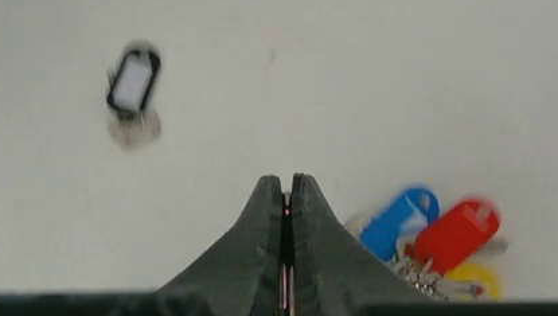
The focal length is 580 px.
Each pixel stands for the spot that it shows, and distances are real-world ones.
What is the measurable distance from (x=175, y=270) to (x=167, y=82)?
4.27 inches

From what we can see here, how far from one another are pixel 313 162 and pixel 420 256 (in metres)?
0.07

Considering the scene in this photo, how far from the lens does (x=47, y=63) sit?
0.34m

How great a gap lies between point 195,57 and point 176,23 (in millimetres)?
28

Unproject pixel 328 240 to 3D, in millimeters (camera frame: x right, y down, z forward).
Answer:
(9, 14, 100)

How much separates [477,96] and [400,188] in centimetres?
7.3

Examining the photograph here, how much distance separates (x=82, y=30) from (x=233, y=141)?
12.2cm

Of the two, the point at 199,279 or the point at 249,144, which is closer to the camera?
the point at 199,279

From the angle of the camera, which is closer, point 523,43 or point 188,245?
point 188,245

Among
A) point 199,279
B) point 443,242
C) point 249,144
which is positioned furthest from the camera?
point 249,144

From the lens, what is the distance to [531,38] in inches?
13.02

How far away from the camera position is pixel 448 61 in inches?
12.87

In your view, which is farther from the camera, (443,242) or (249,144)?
(249,144)

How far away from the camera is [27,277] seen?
28.5 centimetres

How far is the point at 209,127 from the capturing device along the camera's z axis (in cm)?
31.6

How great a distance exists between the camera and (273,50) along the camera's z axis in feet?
1.10

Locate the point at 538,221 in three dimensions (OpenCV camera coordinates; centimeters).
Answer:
(12.8, 3.1, 28.4)

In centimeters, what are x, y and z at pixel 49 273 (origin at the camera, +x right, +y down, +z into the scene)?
(-11.0, 5.5, 28.5)

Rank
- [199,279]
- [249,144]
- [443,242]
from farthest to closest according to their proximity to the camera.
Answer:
1. [249,144]
2. [443,242]
3. [199,279]

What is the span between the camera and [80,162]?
31.1 centimetres

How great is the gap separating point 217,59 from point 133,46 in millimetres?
51

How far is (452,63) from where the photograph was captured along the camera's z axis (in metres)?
0.33

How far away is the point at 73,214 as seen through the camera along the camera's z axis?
29.8 centimetres
